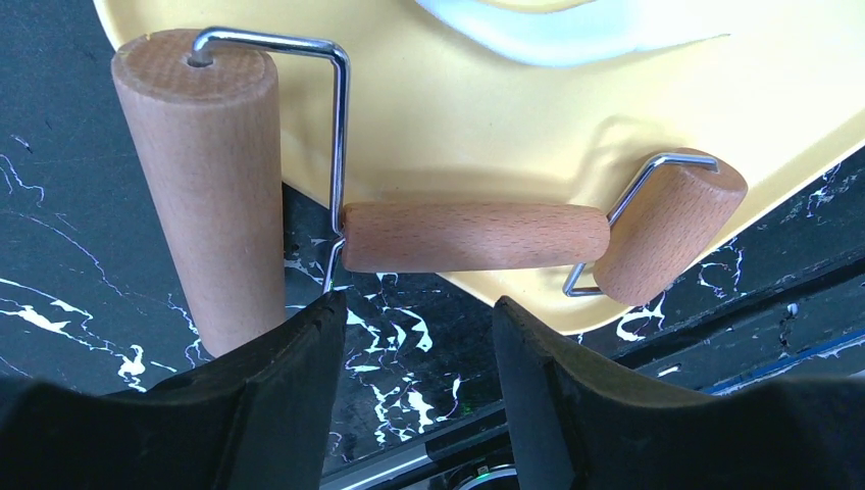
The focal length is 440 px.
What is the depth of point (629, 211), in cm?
15.9
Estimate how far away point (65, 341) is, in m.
0.17
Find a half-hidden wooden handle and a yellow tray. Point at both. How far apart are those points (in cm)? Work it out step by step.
Half-hidden wooden handle: pixel (406, 237), depth ≈ 13.2 cm
Yellow tray: pixel (478, 127), depth ≈ 14.5 cm
Offset in the image plane ≈ 4.3 cm
Depth offset = 14.5 − 13.2 = 1.3 cm
Total distance = √(offset in the image plane² + depth offset²) = √(4.3² + 1.3²) = 4.5 cm
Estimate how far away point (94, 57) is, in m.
0.12
